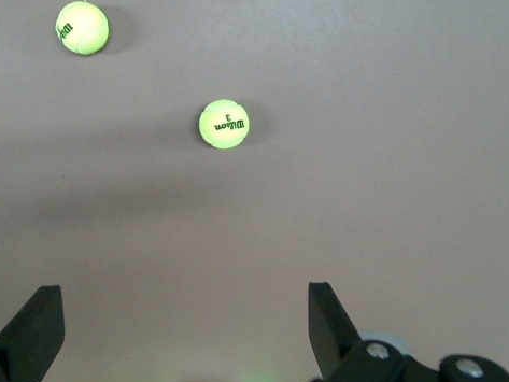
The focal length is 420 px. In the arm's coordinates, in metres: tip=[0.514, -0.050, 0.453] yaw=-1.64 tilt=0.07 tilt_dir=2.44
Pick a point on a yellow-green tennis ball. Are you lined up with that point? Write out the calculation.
Yellow-green tennis ball: pixel (224, 121)
Spot straight below the gripper: (215, 132)
Error right in the image ≈ 0.012 m
Error up in the image ≈ 0.015 m
Image right, in the arm's axes = (cos(yaw), sin(yaw)) = (cos(-1.64), sin(-1.64)) = (-0.069, -0.998)
Image up, in the arm's axes = (-sin(yaw), cos(yaw)) = (0.998, -0.069)
Move = error right × image right + error up × image up = 0.012 × (-0.069, -0.998) + 0.015 × (0.998, -0.069) = (0.014, -0.013) m
Goal = tip + move = (0.514, -0.050) + (0.014, -0.013) = (0.528, -0.063) m
Distance to move = √(0.014² + (-0.013)²) = 0.019 m
Lined up (within 0.02 m)? 0.019 < 0.02, so yes
